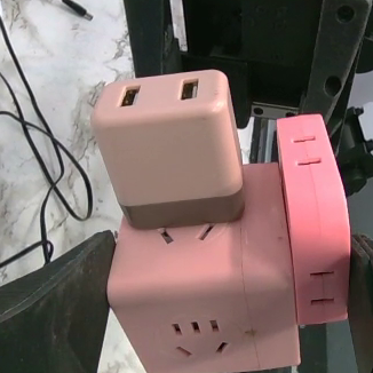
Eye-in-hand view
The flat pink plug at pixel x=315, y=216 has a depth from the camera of 0.12 m.
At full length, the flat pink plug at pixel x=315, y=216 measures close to 0.07 m.
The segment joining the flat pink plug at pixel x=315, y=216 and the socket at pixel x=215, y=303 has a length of 0.04 m.
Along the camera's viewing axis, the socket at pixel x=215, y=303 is 0.14 m out.
